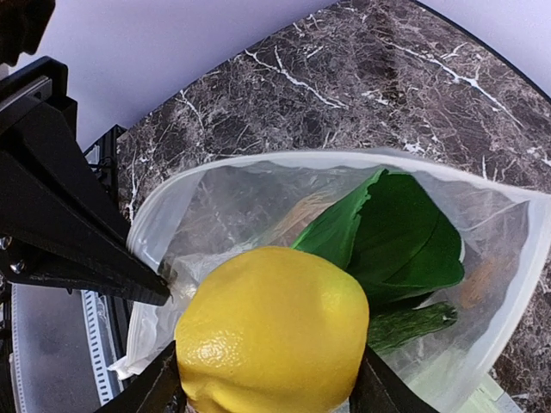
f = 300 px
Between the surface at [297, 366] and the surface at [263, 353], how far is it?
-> 0.4 inches
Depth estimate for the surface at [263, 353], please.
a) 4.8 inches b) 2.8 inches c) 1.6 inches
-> b) 2.8 inches
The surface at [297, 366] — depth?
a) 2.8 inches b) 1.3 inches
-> a) 2.8 inches
